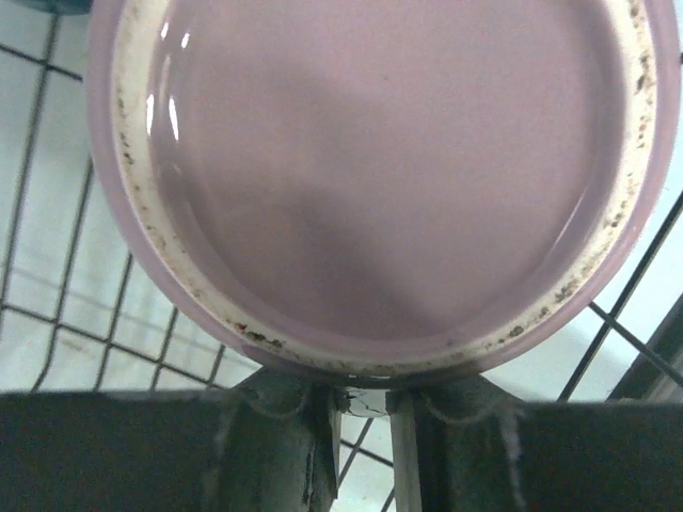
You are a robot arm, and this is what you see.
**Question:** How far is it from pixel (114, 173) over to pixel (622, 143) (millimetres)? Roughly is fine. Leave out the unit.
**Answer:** 89

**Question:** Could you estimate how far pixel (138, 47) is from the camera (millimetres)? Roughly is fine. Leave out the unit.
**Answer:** 78

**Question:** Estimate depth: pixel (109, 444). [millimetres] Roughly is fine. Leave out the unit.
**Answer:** 33

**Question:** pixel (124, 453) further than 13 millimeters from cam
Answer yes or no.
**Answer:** Yes.

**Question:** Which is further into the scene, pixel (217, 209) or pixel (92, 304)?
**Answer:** pixel (92, 304)

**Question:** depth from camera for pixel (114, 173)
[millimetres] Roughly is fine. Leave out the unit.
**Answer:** 81

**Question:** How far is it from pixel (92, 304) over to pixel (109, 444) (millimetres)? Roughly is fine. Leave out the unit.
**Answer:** 232

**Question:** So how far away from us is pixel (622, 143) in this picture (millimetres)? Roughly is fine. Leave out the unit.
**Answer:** 78

